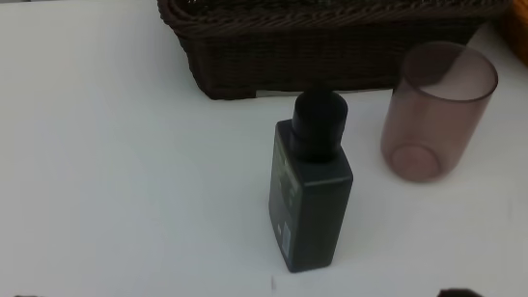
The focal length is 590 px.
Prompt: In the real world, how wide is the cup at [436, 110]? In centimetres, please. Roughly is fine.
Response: 6 cm.

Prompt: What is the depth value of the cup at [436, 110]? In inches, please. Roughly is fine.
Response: 17 in.

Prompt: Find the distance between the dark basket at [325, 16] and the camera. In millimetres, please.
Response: 465 mm.

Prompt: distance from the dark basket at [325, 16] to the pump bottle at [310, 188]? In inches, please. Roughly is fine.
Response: 7 in.

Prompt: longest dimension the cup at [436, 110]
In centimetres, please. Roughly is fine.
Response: 11 cm.

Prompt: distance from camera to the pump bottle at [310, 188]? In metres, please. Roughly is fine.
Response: 0.36 m.

